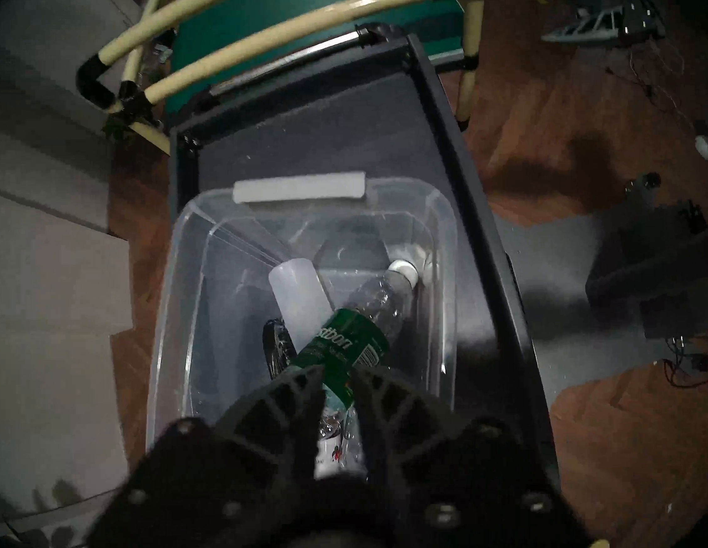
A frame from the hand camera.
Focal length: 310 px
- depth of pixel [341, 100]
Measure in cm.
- About 40.8 centimetres.
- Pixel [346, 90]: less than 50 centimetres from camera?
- Yes.
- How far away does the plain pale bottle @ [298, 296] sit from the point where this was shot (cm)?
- About 31.9 centimetres.
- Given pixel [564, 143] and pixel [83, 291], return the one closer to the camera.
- Pixel [564, 143].
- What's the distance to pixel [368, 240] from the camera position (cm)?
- About 26.7 centimetres.
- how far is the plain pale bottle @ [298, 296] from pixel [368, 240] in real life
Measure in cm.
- About 10.3 centimetres.
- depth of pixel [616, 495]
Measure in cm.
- About 82.0 centimetres.
